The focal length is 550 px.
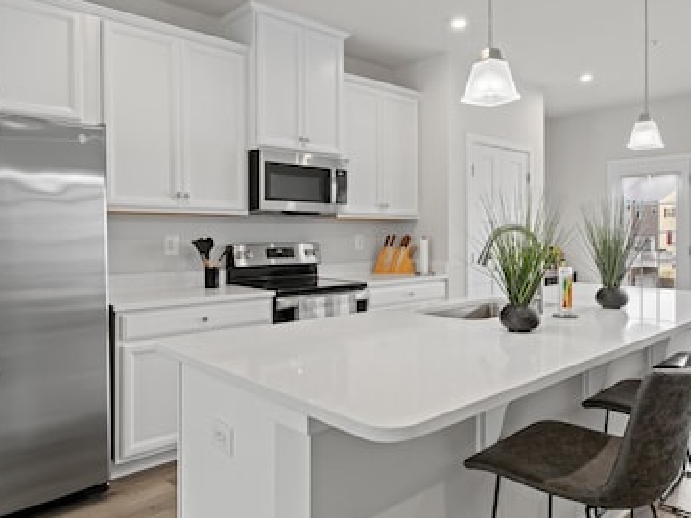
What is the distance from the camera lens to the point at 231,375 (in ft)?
4.42

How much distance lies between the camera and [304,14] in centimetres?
363

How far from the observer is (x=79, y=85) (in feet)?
9.58

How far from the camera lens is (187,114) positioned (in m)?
3.31

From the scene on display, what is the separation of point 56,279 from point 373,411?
195 centimetres

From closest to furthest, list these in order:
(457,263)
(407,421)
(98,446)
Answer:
1. (407,421)
2. (98,446)
3. (457,263)

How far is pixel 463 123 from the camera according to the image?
456cm

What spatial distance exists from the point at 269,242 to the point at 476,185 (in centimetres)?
189

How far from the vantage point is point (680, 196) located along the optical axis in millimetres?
5678

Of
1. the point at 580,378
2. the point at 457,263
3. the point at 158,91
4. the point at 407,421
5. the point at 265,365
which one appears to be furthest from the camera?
the point at 457,263

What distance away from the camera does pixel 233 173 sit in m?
3.54

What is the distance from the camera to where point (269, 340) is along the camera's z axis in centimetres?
176

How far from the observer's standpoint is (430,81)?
4.54 m

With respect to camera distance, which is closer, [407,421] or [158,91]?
[407,421]

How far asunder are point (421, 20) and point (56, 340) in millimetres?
2949

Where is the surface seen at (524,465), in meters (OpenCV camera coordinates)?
(0.48, 0.54, 1.45)

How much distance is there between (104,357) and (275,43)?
86.7 inches

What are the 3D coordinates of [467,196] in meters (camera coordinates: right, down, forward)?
(1.04, -0.53, 4.59)

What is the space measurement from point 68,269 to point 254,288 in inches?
43.2

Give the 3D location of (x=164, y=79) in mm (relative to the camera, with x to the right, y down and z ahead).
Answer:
(-1050, -1052, 3221)

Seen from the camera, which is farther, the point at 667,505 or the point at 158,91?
the point at 158,91

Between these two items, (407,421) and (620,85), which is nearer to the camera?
(407,421)

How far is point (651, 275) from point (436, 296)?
3.10 meters
